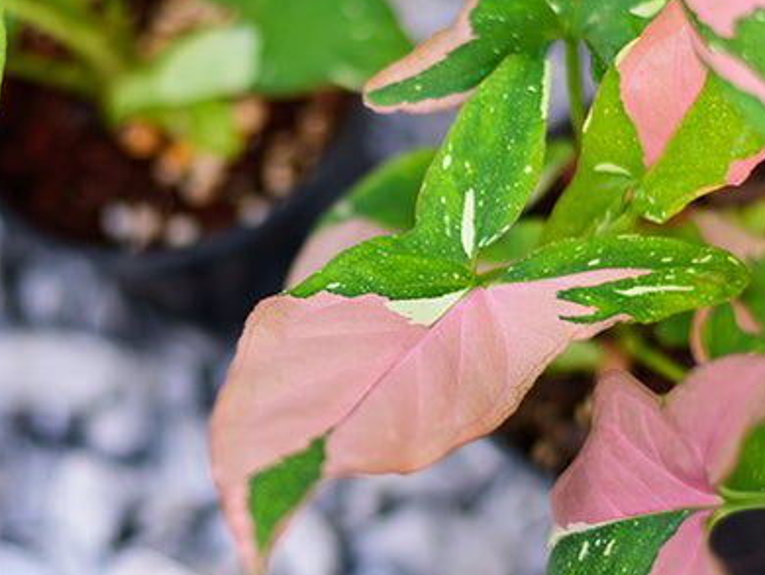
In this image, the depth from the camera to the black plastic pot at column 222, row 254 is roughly 562 millimeters.
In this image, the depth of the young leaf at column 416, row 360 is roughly 402 millimeters.
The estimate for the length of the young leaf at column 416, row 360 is 96 millimeters.
